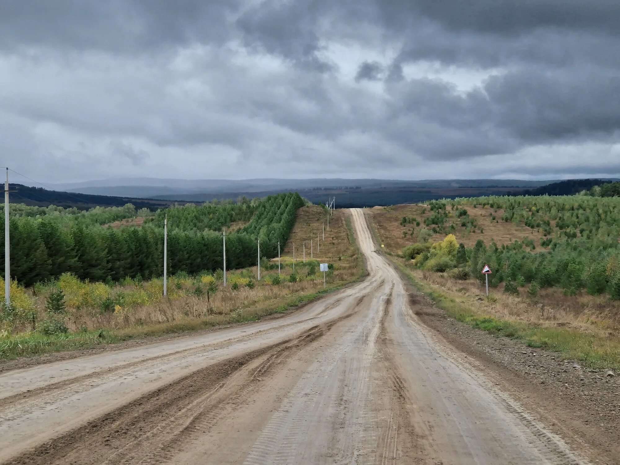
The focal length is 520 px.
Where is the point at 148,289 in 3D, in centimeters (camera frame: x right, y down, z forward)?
(-1264, 442, 4031)

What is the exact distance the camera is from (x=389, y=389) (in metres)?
9.34

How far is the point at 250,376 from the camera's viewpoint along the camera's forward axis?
32.9ft

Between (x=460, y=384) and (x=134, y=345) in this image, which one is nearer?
(x=460, y=384)

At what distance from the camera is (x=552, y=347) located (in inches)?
576

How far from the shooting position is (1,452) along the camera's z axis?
5566mm

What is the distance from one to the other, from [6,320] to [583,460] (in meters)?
17.7

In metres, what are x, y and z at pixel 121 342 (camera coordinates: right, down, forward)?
(-5.29, 3.09, 14.45)

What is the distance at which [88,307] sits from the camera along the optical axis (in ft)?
82.3

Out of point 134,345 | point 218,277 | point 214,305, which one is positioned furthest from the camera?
point 218,277

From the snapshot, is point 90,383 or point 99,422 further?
point 90,383

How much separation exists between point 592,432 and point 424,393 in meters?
2.75

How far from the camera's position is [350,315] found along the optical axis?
25.1 meters

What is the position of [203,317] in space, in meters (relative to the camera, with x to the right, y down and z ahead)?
(-4.26, 3.43, 20.70)

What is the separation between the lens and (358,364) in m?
11.9

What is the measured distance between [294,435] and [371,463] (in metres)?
1.27

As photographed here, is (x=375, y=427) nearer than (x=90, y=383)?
Yes

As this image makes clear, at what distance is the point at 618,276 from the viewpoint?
3747 cm

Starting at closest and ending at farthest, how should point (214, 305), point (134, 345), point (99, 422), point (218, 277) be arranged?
point (99, 422) < point (134, 345) < point (214, 305) < point (218, 277)

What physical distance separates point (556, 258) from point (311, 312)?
36.9 meters

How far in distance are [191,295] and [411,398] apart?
2582 cm

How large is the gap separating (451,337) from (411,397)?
380 inches

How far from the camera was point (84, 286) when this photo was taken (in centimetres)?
3425
